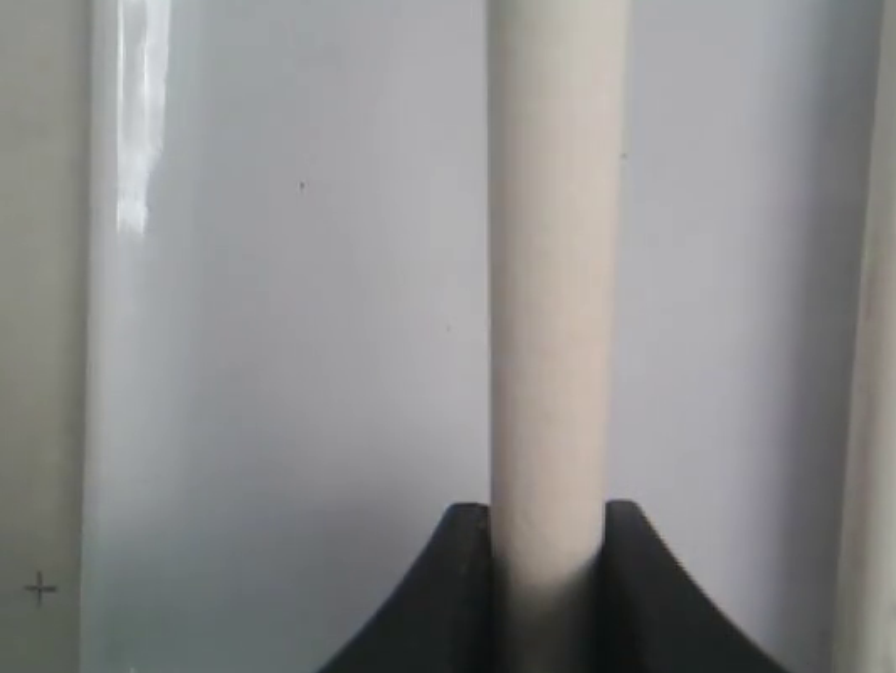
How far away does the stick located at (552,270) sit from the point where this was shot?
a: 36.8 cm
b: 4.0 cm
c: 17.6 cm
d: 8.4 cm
d
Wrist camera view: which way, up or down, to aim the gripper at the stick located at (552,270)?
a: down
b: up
b
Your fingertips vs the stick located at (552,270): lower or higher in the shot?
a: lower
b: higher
a
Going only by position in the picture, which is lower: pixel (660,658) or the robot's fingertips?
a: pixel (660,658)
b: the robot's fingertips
a
